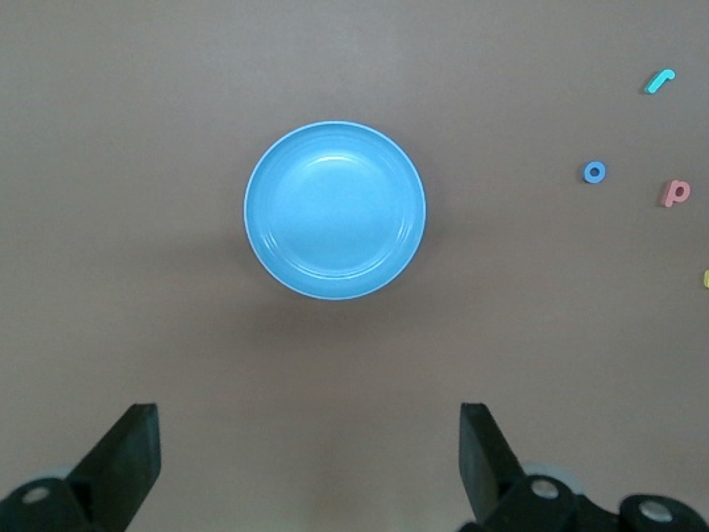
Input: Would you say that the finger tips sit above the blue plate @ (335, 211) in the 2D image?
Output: no
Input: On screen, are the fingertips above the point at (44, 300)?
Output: no
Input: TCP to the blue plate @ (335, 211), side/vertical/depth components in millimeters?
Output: 1 mm right, 38 mm up and 414 mm forward
